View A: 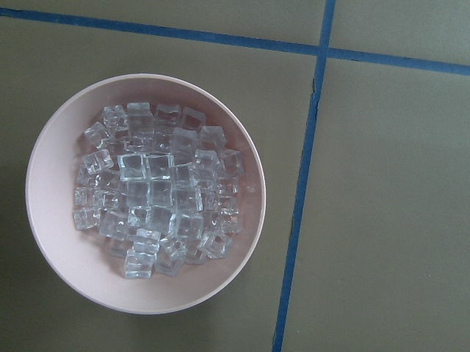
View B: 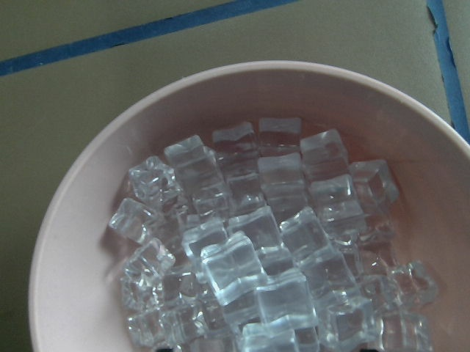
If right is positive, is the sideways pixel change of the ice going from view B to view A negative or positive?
negative
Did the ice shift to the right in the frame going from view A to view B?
yes
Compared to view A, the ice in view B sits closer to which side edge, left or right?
right
